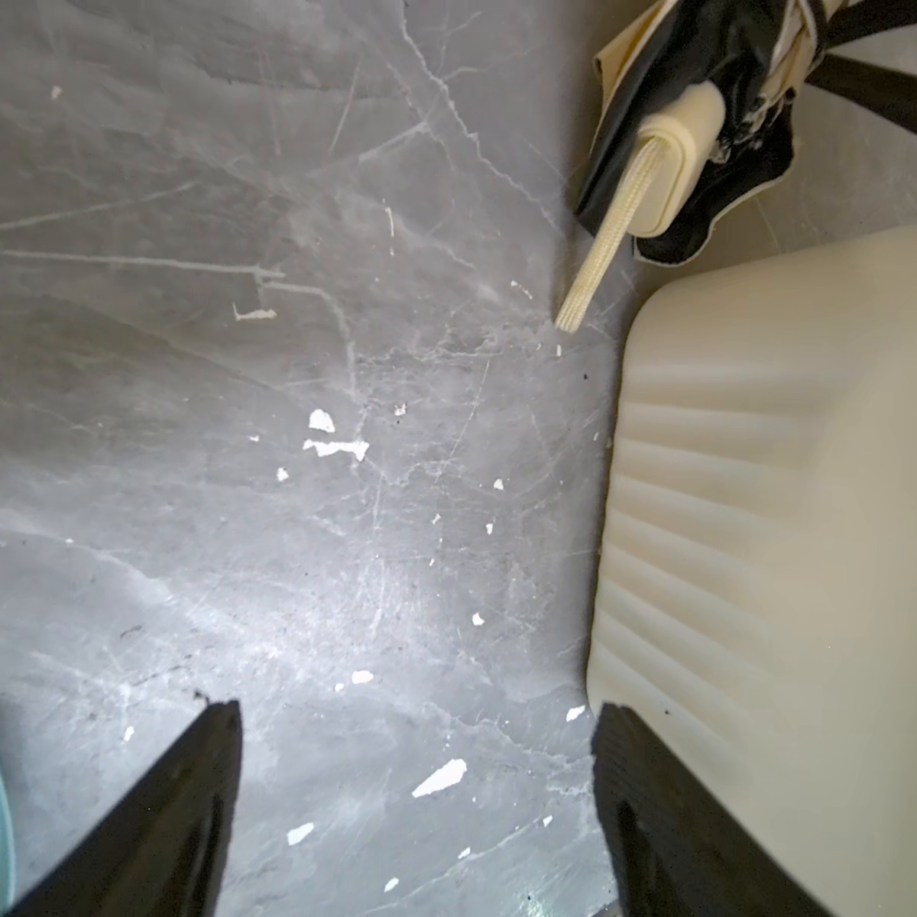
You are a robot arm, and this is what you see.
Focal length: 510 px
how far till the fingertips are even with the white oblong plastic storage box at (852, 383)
7.5 centimetres
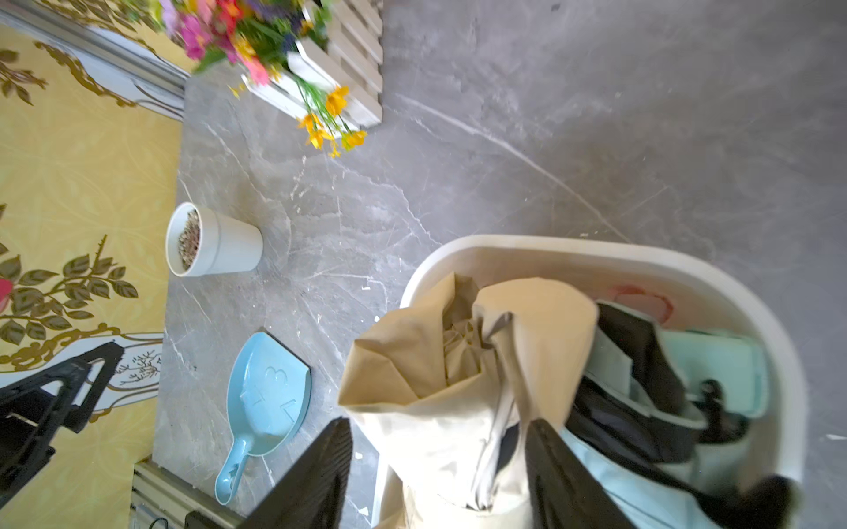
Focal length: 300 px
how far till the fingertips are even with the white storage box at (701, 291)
4.2 centimetres
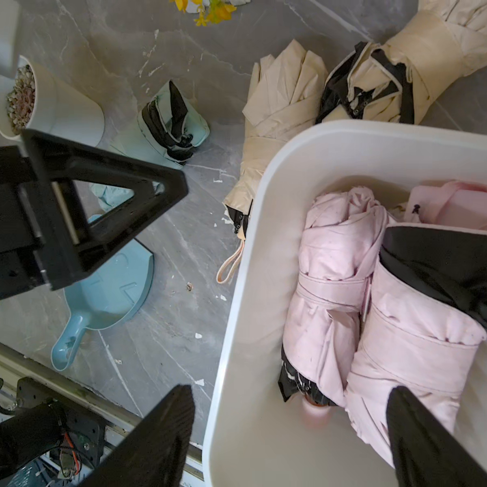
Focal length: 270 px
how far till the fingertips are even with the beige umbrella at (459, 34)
17.6 centimetres
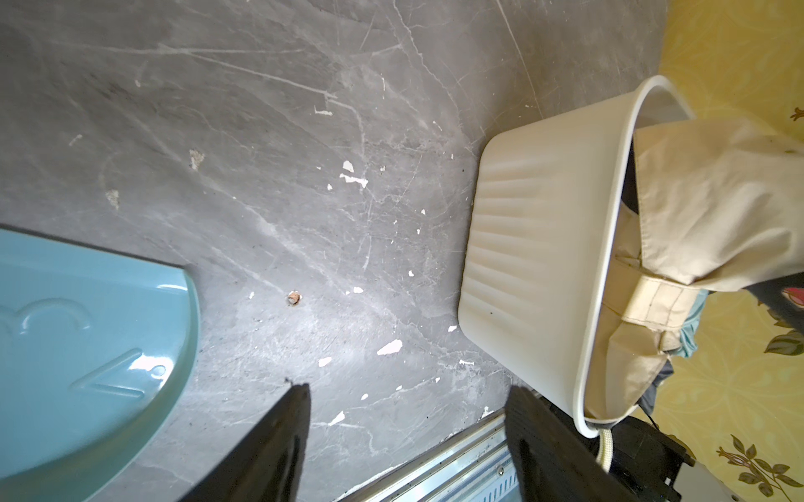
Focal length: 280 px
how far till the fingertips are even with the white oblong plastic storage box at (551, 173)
15.0 centimetres
